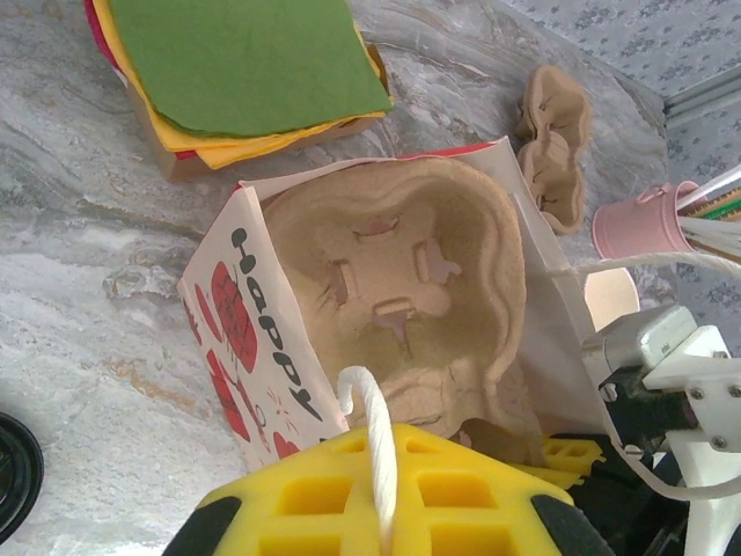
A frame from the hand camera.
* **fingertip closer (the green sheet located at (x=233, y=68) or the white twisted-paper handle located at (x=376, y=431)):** white twisted-paper handle
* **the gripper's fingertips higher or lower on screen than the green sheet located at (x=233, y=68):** lower
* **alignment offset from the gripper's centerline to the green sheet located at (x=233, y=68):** 4.5 inches left, then 2.7 inches up
